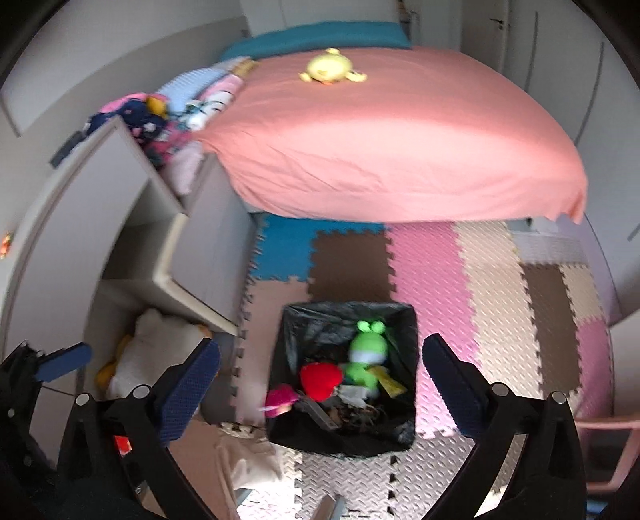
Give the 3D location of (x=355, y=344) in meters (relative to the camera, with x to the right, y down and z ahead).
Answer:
(0.100, 0.210, 0.671)

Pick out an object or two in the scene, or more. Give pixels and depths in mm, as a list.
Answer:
- yellow plush (330, 68): 711 mm
- green plush frog (366, 358): 632 mm
- cabinet (120, 208): 351 mm
- floor mat (492, 280): 764 mm
- red plush (320, 380): 598 mm
- black-lined bin (344, 440): 482 mm

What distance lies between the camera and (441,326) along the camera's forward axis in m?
0.725

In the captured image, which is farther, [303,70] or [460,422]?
[303,70]

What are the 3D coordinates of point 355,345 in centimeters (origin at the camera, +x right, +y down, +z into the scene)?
(10.0, 21.1, 66.9)

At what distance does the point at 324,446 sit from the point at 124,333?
0.790 metres

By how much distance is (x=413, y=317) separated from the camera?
53.3 centimetres

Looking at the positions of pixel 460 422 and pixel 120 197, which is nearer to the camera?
pixel 460 422

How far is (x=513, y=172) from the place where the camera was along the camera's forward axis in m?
0.616

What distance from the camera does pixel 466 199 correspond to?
2.480 feet

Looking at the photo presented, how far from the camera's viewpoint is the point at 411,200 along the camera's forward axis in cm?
80.2

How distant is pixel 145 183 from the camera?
410 mm

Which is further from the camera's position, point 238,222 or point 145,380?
point 238,222

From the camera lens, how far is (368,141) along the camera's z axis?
2.105 ft

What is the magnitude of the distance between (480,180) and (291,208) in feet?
2.274

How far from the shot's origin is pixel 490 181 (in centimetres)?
67.1

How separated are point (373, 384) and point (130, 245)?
773 mm

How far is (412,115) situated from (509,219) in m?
0.706
